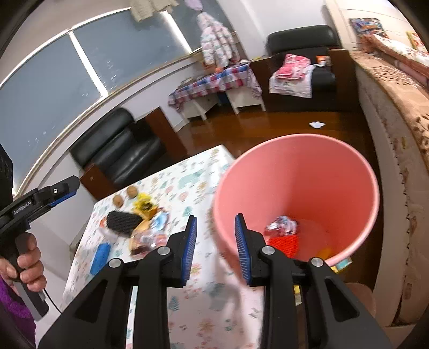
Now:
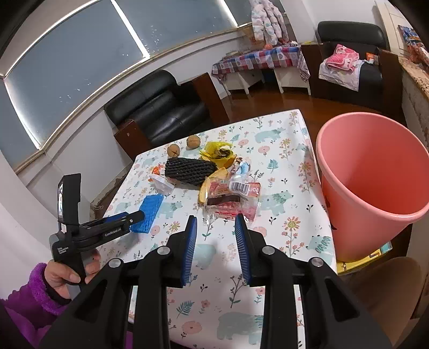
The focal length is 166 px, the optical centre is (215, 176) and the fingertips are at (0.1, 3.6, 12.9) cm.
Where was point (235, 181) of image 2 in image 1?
[145, 235]
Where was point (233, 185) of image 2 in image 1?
[143, 239]
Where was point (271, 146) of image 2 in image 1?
[189, 191]
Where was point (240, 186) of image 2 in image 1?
[148, 240]
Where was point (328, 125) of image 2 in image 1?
[237, 163]
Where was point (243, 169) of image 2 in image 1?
[160, 221]
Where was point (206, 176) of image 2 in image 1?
[133, 229]
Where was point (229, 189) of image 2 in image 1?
[141, 242]
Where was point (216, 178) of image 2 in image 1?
[138, 231]
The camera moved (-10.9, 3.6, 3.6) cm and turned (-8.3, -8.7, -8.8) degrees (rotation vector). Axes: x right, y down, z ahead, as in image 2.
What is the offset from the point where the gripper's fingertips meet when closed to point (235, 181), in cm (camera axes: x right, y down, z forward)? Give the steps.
In image 1: (145, 235)
Lens distortion: too large to triangulate
Estimated depth ≈ 23.1 cm
Right of the camera = (x - centre x) × depth / focal length = (235 - 215) × 23.1 / 166 = 2.8 cm
Down from the camera = (y - centre y) × depth / focal length = (181 - 176) × 23.1 / 166 = 0.7 cm
From the fingertips = (right, down, depth) - fingertips = (2.8, 0.7, 23.1) - (0.1, 3.6, 12.9) = (2.7, -2.9, 10.2) cm
Is that point where the fingertips would close? no
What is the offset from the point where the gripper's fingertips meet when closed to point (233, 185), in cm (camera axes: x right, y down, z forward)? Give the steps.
In image 1: (143, 239)
Lens distortion: too large to triangulate
Estimated depth ≈ 21.6 cm
Right of the camera = (x - centre x) × depth / focal length = (233 - 215) × 21.6 / 166 = 2.3 cm
Down from the camera = (y - centre y) × depth / focal length = (185 - 176) × 21.6 / 166 = 1.2 cm
From the fingertips = (right, down, depth) - fingertips = (2.3, 1.2, 21.6) - (0.1, 3.6, 12.9) = (2.2, -2.4, 8.7) cm
Is that point where the fingertips would close? no
